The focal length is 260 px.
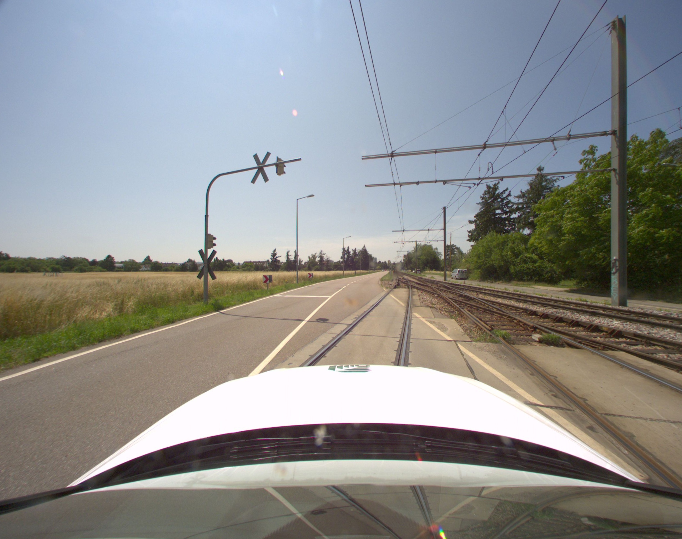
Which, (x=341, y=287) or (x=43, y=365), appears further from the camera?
(x=341, y=287)

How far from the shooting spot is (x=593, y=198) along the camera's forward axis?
17453mm

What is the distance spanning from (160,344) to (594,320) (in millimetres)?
11991

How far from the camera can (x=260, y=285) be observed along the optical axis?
18.6 meters

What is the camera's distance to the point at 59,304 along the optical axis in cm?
616

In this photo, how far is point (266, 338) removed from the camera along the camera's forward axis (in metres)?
5.89

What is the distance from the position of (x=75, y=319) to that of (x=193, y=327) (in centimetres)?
296

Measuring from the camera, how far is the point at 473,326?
708 cm

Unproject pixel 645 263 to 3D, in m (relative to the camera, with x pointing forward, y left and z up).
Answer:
(15.47, -18.19, 0.26)

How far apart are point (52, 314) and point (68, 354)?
2268mm

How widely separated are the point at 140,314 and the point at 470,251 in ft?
130

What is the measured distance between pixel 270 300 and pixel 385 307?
6027 millimetres

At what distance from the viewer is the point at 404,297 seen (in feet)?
46.7

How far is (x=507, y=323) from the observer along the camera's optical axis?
27.1 ft

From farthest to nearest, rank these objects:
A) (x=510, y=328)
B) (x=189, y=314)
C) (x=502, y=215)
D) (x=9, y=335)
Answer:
(x=502, y=215)
(x=189, y=314)
(x=510, y=328)
(x=9, y=335)

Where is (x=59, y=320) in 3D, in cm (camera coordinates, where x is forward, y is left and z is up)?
(620, 696, -126)

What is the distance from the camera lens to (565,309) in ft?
34.2

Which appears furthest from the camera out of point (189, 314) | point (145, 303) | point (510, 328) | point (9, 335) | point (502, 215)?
point (502, 215)

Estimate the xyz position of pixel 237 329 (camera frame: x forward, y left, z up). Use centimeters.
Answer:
(667, 281, -159)

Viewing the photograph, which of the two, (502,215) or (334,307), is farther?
(502,215)

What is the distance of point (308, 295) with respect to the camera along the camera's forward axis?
14.9 meters

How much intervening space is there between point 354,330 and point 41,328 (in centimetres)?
710

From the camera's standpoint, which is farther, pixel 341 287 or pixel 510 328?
pixel 341 287
